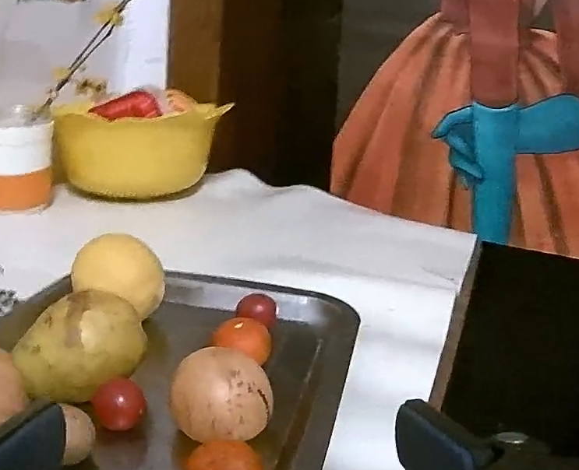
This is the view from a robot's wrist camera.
The point at 83,312 is at a depth of 25.8 cm.
The point at 385,315 lies at a distance from the point at 544,133 of about 58.6 cm.
Looking at the point at 70,151 and the point at 301,10, the camera sits closer to the point at 70,151.
The range from the camera to the point at 541,377 is 93.5 cm.
From where the picture was taken, the point at 319,316 is about 37.6 cm away.
